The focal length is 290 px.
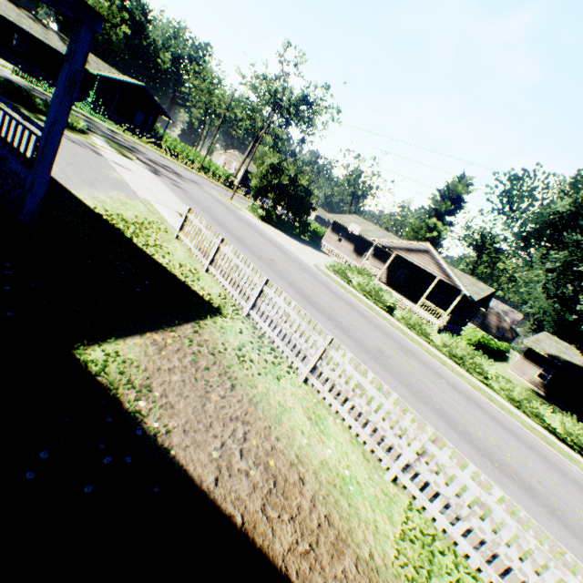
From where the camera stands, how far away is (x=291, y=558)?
3.28 m

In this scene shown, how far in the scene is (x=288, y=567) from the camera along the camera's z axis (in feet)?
10.4

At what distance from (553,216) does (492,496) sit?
19.2 metres

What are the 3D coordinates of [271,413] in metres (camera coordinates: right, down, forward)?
(-0.35, 2.20, 5.26)

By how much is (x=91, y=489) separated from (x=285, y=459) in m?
2.57

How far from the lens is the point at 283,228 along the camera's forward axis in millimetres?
37156

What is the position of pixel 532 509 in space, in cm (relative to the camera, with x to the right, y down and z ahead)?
(606, 549, 733)

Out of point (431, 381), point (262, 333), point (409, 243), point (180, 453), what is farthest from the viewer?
point (409, 243)

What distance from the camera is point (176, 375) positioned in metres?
4.81

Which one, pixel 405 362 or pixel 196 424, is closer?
pixel 196 424

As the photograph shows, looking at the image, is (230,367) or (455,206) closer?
(230,367)

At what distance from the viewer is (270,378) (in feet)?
20.3

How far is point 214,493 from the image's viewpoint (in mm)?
3463

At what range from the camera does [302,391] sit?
6.45 metres

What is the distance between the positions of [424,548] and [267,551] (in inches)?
109

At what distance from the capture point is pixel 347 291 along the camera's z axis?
2105cm

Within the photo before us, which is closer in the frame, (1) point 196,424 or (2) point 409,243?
(1) point 196,424

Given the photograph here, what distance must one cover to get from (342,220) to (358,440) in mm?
37180

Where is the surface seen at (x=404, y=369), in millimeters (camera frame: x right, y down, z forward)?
(4607, 3190, 11938)

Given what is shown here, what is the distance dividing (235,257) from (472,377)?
655 inches

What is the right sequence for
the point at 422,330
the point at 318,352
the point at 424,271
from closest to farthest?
the point at 318,352 < the point at 422,330 < the point at 424,271

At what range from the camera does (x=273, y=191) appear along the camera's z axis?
31812 millimetres

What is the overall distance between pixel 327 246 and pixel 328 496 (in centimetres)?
3889
